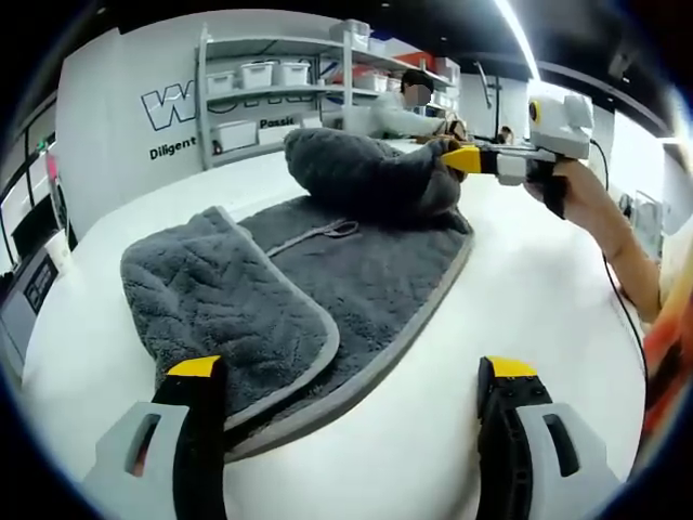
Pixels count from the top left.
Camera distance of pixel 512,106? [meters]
3.458 m
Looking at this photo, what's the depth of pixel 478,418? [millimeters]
86 mm
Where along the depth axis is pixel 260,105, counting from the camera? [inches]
80.7 in
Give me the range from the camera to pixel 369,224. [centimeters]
25.6 cm
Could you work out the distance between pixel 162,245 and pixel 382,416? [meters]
0.177 m
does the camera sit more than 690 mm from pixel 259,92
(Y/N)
Y
